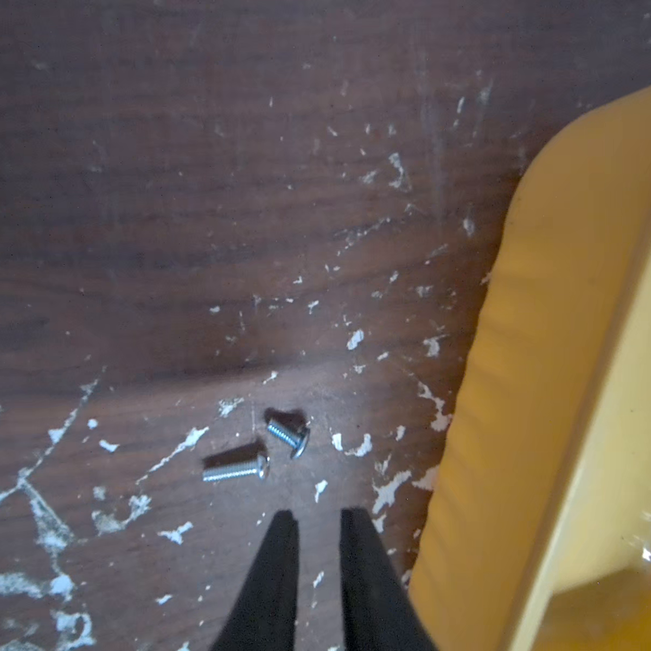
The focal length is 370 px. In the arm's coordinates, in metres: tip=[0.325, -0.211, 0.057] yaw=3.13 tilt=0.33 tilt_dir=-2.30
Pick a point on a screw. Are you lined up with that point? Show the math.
Screw: at (257, 466)
Going straight down, the gripper lands at: (292, 450)
Gap right in the picture ≈ -0.012 m
Gap up in the picture ≈ -0.010 m
Picture right, in the arm's axes = (cos(yaw), sin(yaw)) = (cos(3.13), sin(3.13)) = (-1.000, 0.012)
Picture up, in the arm's axes = (-sin(yaw), cos(yaw)) = (-0.012, -1.000)
Move = gap right · picture right + gap up · picture up = -0.012 · (-1.000, 0.012) + (-0.010) · (-0.012, -1.000) = (0.012, 0.010) m
New position = tip + move = (0.325, -0.211) + (0.012, 0.010) = (0.337, -0.201) m
Distance to move = √(0.012² + 0.010²) = 0.016 m
Lined up (within 0.02 m)? 0.016 < 0.02, so yes
